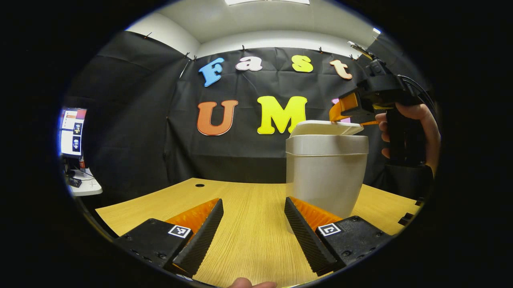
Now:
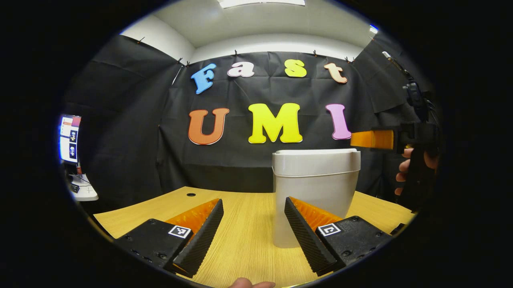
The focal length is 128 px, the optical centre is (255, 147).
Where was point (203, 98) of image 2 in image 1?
[212, 91]
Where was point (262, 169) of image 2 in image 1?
[271, 159]
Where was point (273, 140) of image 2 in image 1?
[281, 131]
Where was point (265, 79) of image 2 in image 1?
[273, 73]
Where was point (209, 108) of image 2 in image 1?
[218, 100]
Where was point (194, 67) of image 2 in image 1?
[202, 61]
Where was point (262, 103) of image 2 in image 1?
[270, 96]
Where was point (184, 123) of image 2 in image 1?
[193, 114]
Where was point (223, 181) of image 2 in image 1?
[232, 172]
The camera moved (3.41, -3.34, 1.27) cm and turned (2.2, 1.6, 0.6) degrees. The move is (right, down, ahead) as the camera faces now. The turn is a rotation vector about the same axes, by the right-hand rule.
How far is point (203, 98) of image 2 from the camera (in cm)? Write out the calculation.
Match in image 1: (212, 91)
Lens distortion: too large to triangulate
Depth by eye ≈ 86.6 cm
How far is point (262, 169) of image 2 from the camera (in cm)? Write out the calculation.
Match in image 1: (271, 159)
Lens distortion: small
With the camera's turn undone = (271, 159) rotated by (-2.2, -1.6, -0.6) degrees = (268, 164)
Shift in x = 268 − 262 = 6 px, too small to triangulate
Depth by eye ≈ 72.9 cm
